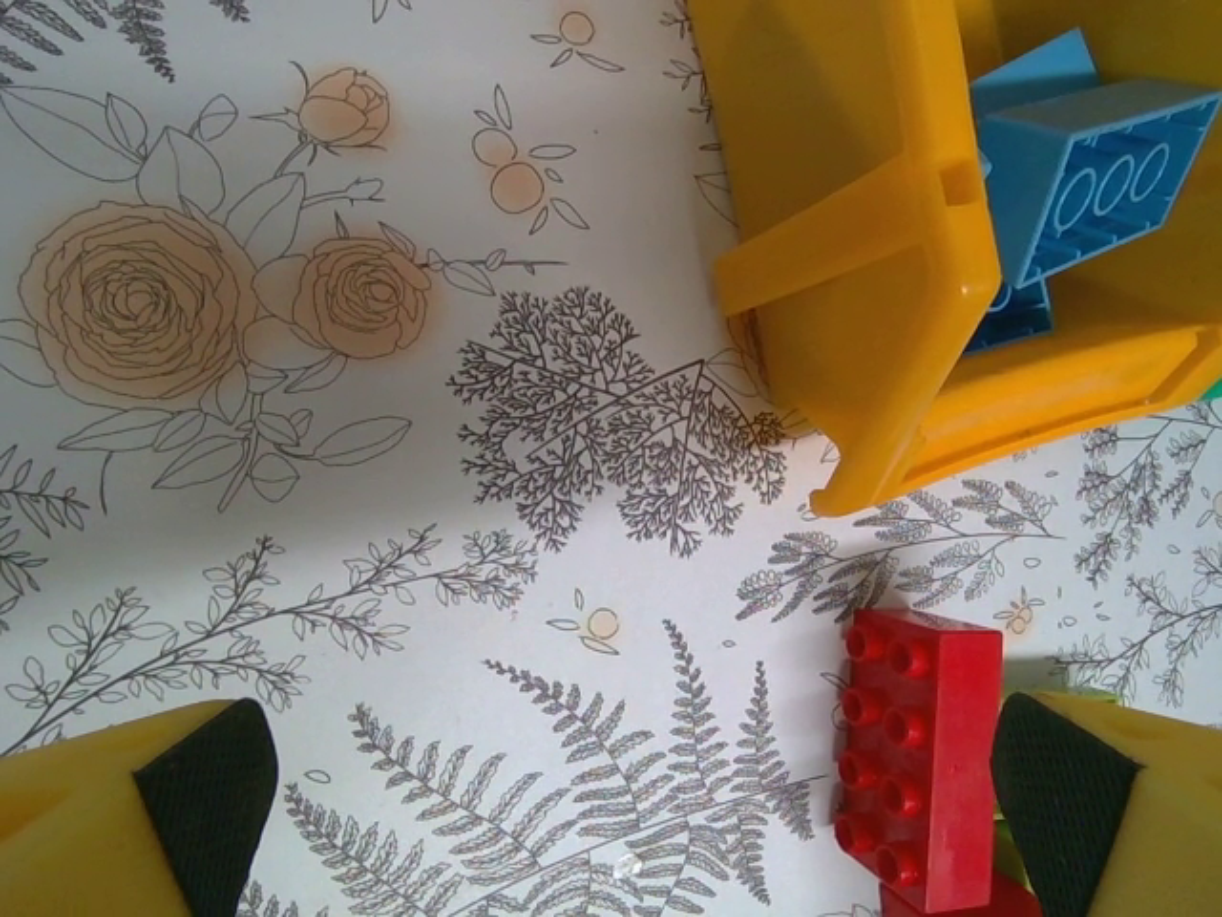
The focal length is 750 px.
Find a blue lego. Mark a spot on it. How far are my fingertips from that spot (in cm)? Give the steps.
Where the fingertips would meet: at (631, 732), depth ≈ 9.4 cm
Blue lego: at (1093, 163), depth ≈ 15.5 cm
Ahead = object depth − fingertip depth = 15.5 − 9.4 = 6.1 cm
Right of the fingertips ≈ 9.8 cm
Down from the fingertips ≈ -9.7 cm
Straight-line distance = √(ahead² + right² + down²) = √(6.1² + 9.8² + (-9.7)²) = 15.1 cm
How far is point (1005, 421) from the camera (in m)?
0.169
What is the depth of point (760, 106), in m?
0.158
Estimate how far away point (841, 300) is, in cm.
14.2
